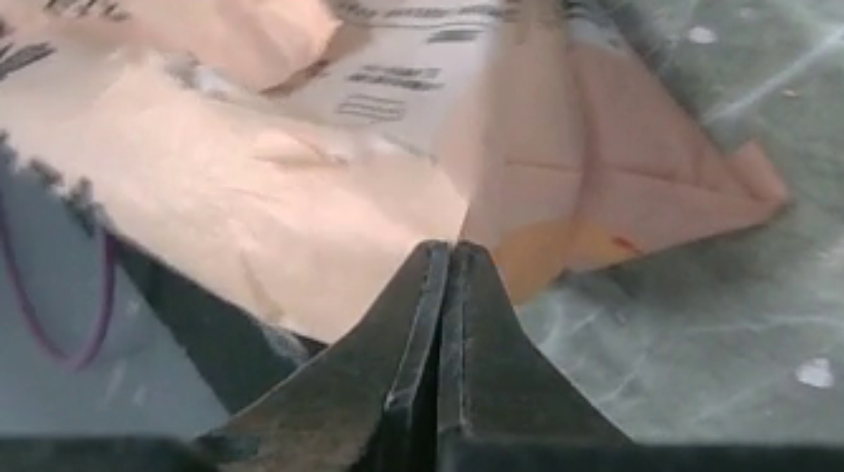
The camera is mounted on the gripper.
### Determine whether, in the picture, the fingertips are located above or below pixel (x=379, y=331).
above

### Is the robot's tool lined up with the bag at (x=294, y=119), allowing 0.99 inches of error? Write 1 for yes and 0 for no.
0

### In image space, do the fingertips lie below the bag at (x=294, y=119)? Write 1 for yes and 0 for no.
1

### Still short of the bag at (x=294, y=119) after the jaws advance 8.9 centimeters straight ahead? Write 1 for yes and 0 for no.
0

